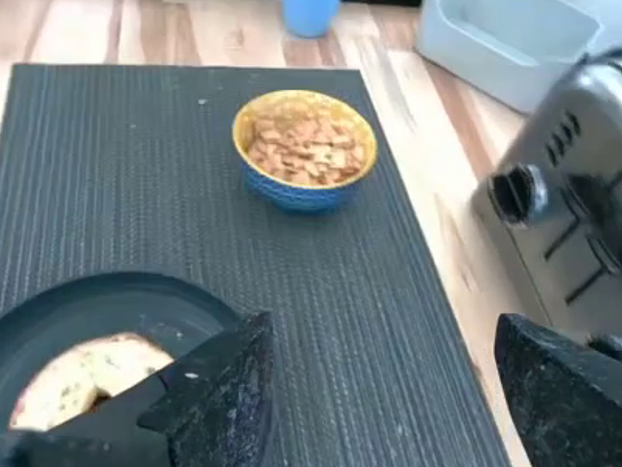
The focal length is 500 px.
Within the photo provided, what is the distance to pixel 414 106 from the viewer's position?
57.6 centimetres

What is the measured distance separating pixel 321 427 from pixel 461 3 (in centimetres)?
60.1

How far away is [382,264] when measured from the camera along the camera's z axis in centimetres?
43.0

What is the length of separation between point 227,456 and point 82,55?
0.56 metres

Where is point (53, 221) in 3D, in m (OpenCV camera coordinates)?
(-0.203, -0.009, 0.412)

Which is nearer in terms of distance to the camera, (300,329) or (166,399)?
(166,399)

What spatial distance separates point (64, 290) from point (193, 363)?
1.003ft

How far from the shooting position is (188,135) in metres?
0.49

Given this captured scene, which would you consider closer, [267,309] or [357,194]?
[267,309]

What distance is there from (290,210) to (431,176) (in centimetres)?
15.6

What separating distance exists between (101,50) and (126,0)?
10.5 cm

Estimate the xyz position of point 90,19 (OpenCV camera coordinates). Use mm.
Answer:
(-246, -240, 586)

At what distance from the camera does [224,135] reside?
0.50m

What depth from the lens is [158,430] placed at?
61mm

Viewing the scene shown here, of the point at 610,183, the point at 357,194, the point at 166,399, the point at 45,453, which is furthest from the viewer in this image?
the point at 357,194

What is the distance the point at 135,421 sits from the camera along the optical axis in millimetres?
62

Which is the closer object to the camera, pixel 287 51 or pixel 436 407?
pixel 436 407

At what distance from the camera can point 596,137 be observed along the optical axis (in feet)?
1.08

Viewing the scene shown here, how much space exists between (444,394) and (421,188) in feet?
0.69

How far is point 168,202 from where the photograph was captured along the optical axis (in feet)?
1.44

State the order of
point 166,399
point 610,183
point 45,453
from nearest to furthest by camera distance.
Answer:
point 45,453, point 166,399, point 610,183

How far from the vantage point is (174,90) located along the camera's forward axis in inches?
20.80

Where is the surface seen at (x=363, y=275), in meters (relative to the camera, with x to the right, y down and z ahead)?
(0.045, 0.035, 0.420)
